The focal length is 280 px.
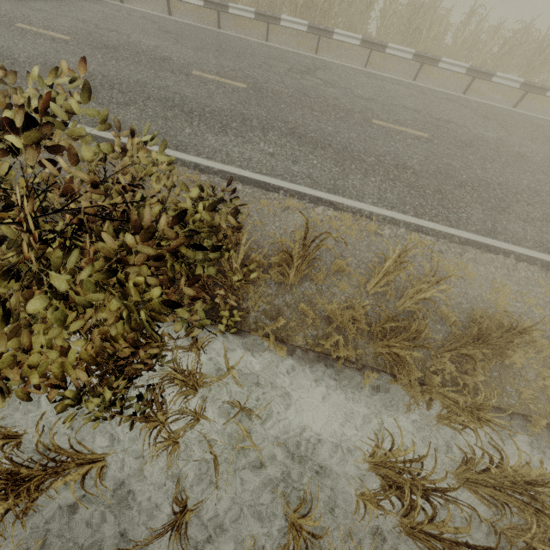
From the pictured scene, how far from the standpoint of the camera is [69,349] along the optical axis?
2.94 meters

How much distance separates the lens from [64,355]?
2916 millimetres

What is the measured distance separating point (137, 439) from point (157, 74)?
31.8 ft

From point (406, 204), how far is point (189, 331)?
6.23m

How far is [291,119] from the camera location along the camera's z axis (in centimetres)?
805

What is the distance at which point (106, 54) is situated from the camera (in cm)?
855

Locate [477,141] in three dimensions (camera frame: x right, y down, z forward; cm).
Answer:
(641, -423, 871)

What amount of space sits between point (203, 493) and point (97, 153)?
16.3ft

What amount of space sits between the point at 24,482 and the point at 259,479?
3078 mm

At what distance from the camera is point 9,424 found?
425cm

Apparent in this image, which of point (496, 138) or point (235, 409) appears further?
point (496, 138)

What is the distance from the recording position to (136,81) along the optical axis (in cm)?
805

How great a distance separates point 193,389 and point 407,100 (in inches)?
436

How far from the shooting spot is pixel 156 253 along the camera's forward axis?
7.13 ft

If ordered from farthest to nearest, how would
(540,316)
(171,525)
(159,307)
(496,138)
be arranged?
1. (496,138)
2. (540,316)
3. (171,525)
4. (159,307)

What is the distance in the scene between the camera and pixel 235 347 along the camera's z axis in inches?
206

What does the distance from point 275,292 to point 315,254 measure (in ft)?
4.38

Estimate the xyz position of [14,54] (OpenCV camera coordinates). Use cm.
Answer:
(-757, -639, 798)

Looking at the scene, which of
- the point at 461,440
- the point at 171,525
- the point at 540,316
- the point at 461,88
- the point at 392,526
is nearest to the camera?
the point at 171,525

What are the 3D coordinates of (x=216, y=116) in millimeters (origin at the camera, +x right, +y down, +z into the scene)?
(-1631, -4457, 7730)

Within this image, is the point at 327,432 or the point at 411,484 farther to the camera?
the point at 327,432

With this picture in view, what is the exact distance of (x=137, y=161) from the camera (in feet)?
10.1
